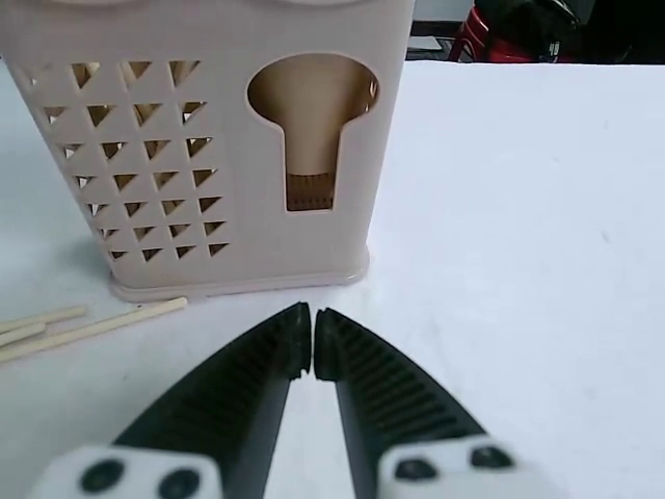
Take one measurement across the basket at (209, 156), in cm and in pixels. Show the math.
True size ≈ 13.0 cm
Opposite edges: (50, 151), (384, 151)
Size in pixels = 384 - 50 = 334 px
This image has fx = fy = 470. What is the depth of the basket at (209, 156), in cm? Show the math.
Depth = focal length * true size / size in pixels = 470 * 13.0 / 334 = 18.3 cm
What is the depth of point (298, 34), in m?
0.15
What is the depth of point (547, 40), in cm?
115.8
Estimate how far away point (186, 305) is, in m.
0.25
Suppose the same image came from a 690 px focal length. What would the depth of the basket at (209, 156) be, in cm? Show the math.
Depth = focal length * true size / size in pixels = 690 * 13.0 / 334 = 26.9 cm
